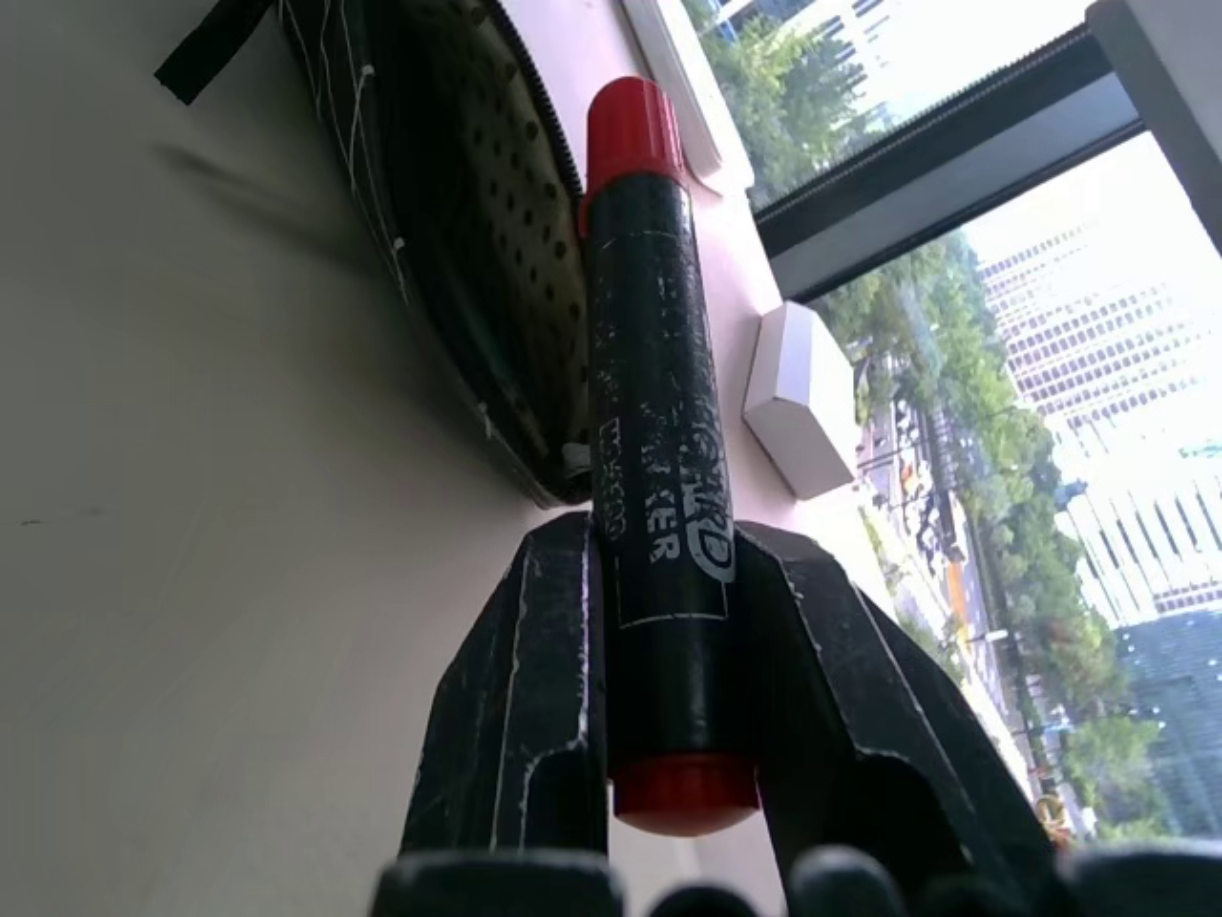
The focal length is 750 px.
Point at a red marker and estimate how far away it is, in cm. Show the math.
Pixel: (653, 449)
Endpoints: (592, 462), (725, 449)
Span in the image = √((725 − 592)² + (462 − 449)²) = 134 px
Physical span ≈ 1.7 cm
Distance = focal length × physical span / span in the image = 750 × 1.7 / 134 = 9.5 cm
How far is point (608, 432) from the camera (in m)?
0.10
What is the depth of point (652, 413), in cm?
9.4
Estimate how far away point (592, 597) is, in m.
0.07
